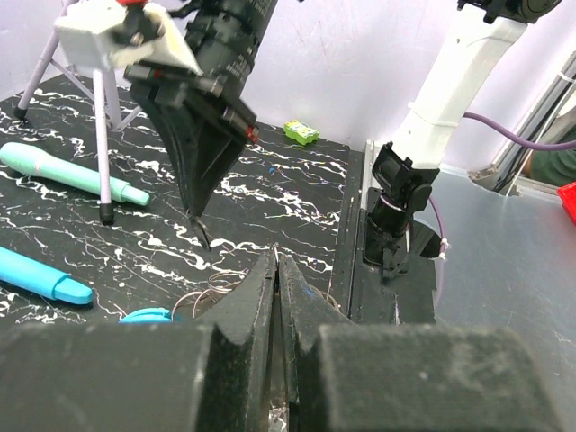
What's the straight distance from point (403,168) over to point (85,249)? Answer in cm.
44.8 centimetres
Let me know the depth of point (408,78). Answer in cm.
71.6 centimetres
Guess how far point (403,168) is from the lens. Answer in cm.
49.7 centimetres
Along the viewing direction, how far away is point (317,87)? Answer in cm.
76.3 centimetres
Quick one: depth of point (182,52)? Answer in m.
0.233 metres
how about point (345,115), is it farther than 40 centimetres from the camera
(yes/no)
Yes
